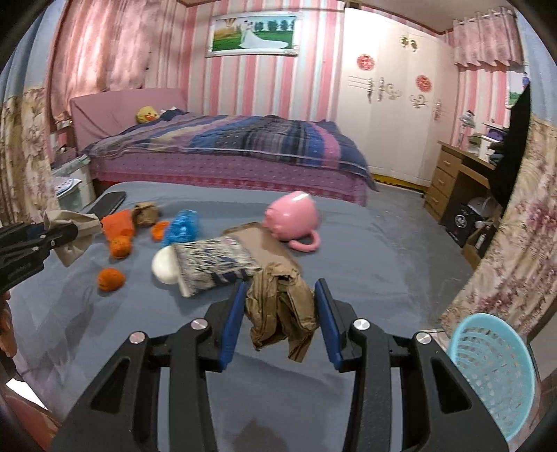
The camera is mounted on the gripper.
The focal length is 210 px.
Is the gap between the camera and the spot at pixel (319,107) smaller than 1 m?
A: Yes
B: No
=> B
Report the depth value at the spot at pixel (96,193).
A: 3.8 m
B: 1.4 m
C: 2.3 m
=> B
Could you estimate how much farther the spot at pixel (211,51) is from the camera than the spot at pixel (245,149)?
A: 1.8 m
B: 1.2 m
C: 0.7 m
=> B
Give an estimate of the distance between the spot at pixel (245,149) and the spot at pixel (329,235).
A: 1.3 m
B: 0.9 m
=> B
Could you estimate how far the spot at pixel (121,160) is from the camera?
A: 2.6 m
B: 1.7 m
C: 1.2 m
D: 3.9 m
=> C
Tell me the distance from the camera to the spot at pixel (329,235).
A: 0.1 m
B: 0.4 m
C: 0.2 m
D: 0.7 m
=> B
